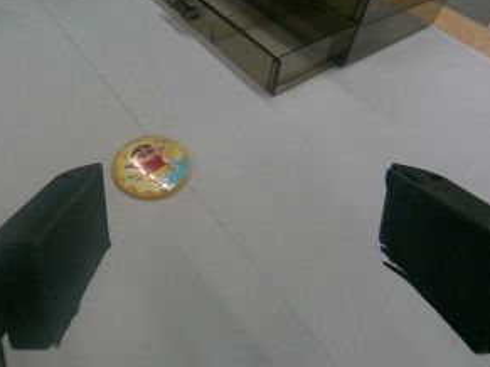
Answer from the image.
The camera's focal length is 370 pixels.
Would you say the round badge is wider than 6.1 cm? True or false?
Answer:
False.
